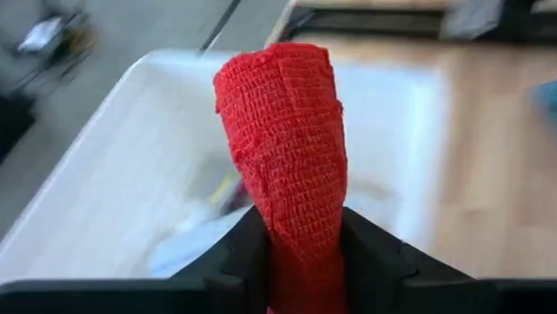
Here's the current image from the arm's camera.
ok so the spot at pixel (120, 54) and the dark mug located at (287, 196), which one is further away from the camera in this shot can't see any dark mug
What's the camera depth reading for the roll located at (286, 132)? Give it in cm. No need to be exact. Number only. 8
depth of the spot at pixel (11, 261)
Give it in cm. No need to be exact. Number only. 25
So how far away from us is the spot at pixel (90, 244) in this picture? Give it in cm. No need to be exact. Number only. 31
